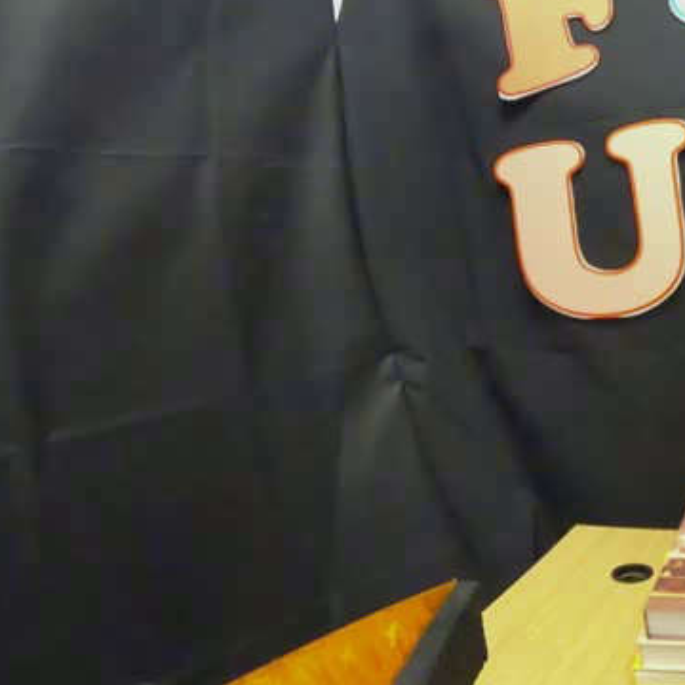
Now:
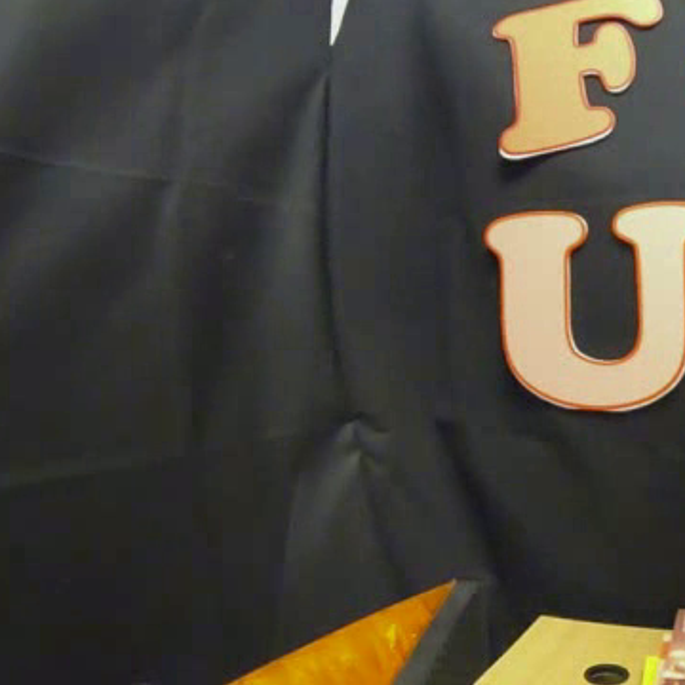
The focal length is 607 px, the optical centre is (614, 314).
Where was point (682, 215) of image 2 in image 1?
[667, 132]
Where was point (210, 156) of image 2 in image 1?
[236, 131]
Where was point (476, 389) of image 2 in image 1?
[500, 311]
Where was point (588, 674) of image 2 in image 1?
[615, 573]
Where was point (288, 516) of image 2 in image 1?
[338, 442]
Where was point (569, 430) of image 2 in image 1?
[587, 340]
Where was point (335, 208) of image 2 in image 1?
[358, 164]
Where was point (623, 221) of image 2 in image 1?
[615, 143]
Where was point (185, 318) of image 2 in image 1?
[230, 272]
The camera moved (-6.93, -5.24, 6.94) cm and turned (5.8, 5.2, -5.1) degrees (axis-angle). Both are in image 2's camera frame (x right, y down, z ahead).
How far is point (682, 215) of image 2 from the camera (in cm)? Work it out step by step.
Match in image 1: (667, 132)
Lens distortion: too large to triangulate
Estimated depth ≈ 77.5 cm
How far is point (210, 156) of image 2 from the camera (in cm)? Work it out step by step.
Match in image 1: (236, 131)
Lens distortion: too large to triangulate
Estimated depth ≈ 67.8 cm
